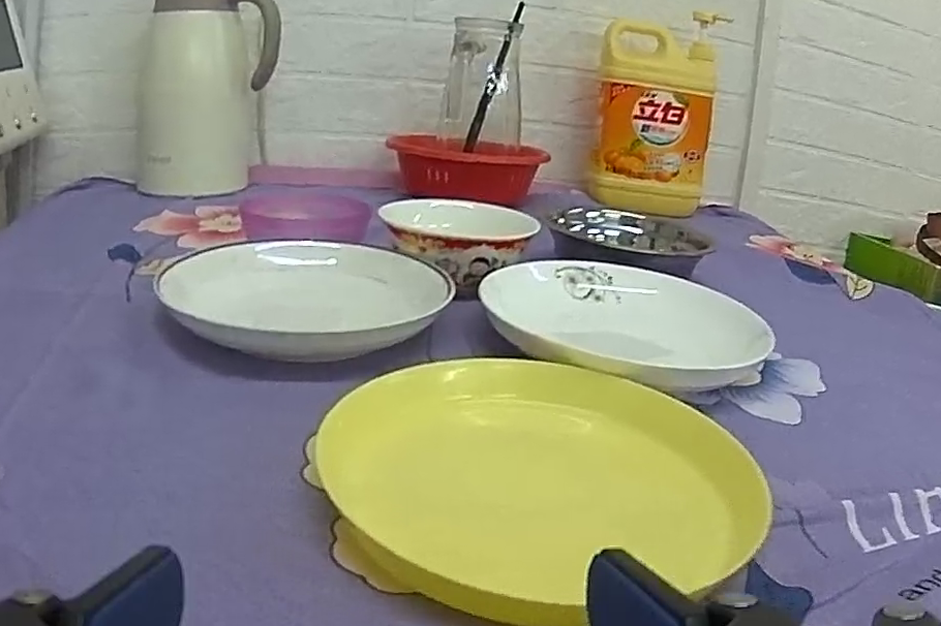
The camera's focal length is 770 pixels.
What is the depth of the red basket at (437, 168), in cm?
82.1
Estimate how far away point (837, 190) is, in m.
1.015
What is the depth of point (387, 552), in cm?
23.7
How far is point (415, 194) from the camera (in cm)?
82.8
